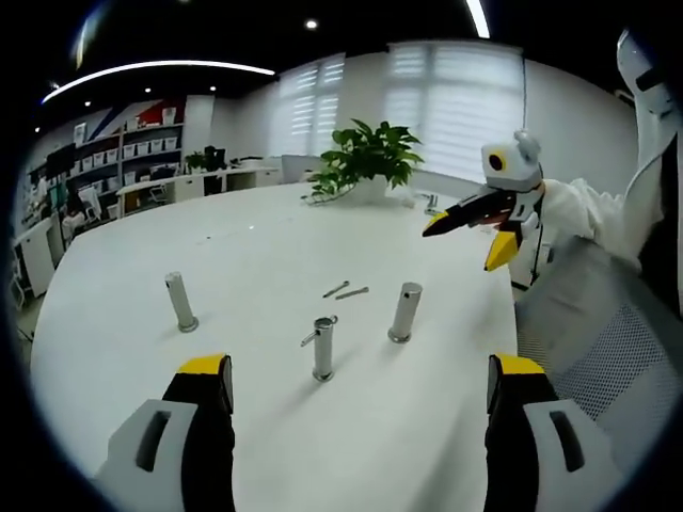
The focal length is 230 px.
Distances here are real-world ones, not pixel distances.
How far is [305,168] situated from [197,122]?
400.2 cm

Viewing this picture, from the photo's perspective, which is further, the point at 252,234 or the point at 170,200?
the point at 170,200

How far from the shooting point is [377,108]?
7.520 feet

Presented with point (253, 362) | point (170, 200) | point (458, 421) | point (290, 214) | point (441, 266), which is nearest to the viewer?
point (458, 421)

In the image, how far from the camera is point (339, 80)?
2.42 meters

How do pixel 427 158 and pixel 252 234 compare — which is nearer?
pixel 252 234

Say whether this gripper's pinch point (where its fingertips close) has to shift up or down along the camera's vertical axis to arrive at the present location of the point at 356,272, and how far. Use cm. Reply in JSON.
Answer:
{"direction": "up", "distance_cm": 3.9}

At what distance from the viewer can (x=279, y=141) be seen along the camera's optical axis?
3342 mm

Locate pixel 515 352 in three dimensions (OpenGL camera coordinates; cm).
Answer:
(20.3, -11.6, -21.6)

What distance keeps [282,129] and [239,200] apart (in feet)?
10.64

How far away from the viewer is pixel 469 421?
13.8 centimetres

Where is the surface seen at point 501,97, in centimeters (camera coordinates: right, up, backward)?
(149.7, 168.3, -150.2)

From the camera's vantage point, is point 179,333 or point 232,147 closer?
point 179,333

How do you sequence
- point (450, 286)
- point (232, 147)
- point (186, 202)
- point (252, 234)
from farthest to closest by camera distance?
point (232, 147), point (186, 202), point (252, 234), point (450, 286)

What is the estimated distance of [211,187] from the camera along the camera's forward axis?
286.3cm

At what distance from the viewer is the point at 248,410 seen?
133mm

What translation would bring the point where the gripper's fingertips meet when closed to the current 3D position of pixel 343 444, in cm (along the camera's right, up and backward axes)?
(-1.3, -7.3, -0.7)

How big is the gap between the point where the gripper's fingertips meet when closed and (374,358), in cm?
9.9

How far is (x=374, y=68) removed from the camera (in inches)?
83.19

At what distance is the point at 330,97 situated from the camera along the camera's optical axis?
258.5 centimetres

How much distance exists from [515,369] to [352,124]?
10.033 feet

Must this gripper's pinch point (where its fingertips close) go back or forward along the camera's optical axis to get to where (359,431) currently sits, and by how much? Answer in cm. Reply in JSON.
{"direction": "forward", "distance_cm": 1.8}

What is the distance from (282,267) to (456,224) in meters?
0.27

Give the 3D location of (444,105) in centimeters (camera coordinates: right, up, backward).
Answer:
(95.3, 167.4, -187.0)

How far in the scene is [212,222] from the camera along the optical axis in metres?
0.53

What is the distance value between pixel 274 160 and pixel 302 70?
5.536 ft

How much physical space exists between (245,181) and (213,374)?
11.176ft
